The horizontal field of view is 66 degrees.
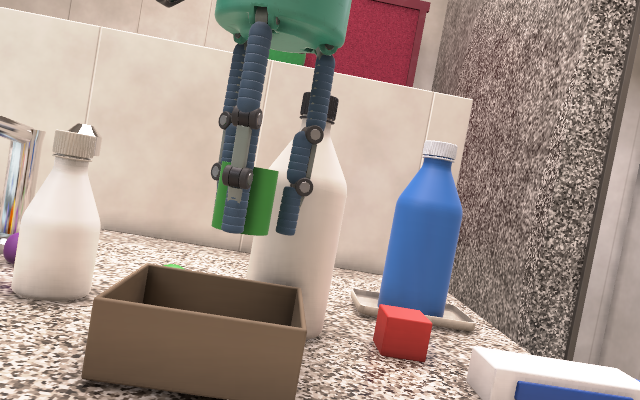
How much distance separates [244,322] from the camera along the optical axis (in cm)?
32.5

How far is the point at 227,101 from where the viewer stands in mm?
401

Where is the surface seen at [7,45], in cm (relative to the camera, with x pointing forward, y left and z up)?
(84.7, 53.6, 26.5)

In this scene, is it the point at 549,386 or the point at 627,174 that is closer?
the point at 549,386

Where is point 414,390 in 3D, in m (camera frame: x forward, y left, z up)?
(0.407, -0.078, -0.157)

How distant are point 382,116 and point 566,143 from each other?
427 millimetres

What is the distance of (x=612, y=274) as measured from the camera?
2.43 m

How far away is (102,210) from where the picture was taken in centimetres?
87.5

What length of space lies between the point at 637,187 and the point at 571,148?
1.70 meters

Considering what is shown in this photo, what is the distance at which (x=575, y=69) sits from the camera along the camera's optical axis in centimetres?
103.9

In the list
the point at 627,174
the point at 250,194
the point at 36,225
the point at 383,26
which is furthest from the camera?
the point at 627,174

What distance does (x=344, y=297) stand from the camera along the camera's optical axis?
69.0 centimetres

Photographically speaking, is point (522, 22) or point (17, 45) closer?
point (17, 45)

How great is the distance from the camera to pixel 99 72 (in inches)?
33.88

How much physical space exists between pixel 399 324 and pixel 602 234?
2344 mm

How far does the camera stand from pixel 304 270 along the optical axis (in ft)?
1.53

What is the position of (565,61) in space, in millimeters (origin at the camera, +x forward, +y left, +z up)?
(1084, -539, 304)

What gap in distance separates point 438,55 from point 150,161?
1.59 m

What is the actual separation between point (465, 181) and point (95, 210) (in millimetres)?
1266

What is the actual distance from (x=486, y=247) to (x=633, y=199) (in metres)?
1.54

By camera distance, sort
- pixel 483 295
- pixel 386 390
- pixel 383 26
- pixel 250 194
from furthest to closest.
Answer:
pixel 383 26 → pixel 483 295 → pixel 386 390 → pixel 250 194

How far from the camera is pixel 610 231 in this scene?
2.42m

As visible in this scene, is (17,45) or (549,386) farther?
(17,45)
